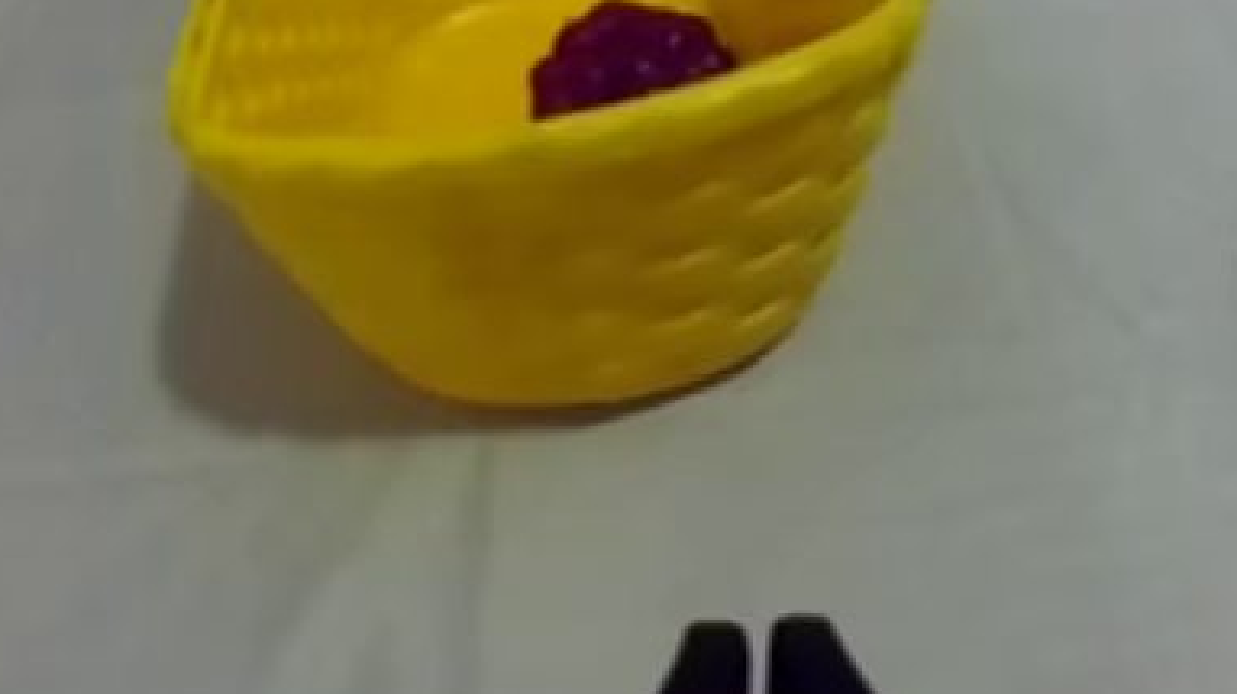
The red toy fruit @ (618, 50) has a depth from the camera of 37.0 centimetres.
